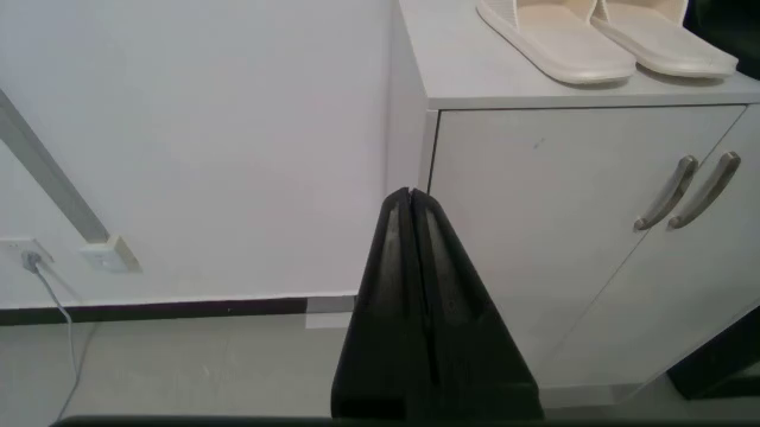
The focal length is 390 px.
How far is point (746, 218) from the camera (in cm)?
45.5
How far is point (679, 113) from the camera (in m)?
0.34
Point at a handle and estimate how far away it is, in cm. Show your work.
Position in the image: (716, 184)
Edges: (677, 228), (736, 156)
Size in the image = sqrt((736 - 677)^2 + (228 - 156)^2) = 93 px
Real size: about 9.7 cm
Distance = focal length * real size / size in the image = 390 * 9.7 / 93 = 40.7 cm
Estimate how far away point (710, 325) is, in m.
0.66
